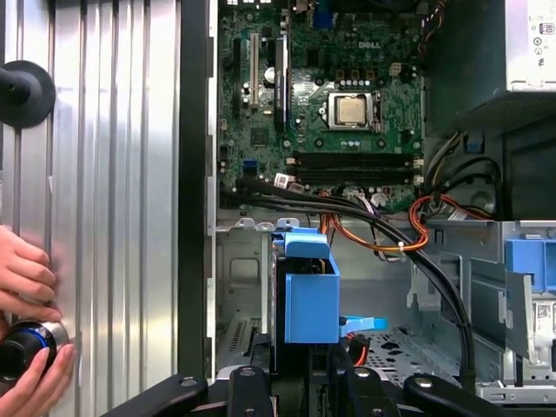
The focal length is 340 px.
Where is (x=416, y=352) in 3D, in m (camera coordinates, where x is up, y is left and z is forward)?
(-0.145, -0.143, 0.353)

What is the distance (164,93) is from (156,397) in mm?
405

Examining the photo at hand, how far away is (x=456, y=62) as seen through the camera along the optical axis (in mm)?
351

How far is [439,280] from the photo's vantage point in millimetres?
314

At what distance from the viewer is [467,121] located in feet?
1.173

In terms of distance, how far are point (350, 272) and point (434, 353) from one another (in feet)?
0.412

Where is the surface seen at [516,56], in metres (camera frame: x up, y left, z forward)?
(0.126, -0.192, 0.274)

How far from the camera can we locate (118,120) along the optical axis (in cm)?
42.5

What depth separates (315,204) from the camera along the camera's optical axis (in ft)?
1.120

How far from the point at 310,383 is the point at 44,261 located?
1.324ft

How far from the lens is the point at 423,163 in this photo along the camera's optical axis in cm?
42.1

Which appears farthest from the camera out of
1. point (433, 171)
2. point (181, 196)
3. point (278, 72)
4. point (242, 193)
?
point (433, 171)

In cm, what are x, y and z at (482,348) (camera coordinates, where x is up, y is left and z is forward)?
(-11.7, -17.5, 29.1)

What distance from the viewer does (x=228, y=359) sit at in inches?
11.47

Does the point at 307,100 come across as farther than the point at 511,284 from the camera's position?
Yes

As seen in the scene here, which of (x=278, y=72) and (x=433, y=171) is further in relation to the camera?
(x=433, y=171)

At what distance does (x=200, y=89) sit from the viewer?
0.254 meters

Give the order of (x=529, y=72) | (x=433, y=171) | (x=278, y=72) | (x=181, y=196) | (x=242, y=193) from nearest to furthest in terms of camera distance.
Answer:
1. (x=181, y=196)
2. (x=529, y=72)
3. (x=278, y=72)
4. (x=242, y=193)
5. (x=433, y=171)

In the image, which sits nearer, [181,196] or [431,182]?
[181,196]

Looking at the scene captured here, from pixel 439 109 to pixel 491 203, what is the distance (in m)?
0.136

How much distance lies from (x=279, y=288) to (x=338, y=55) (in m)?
0.368

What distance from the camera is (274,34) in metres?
0.413

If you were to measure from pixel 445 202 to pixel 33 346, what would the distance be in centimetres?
49.3
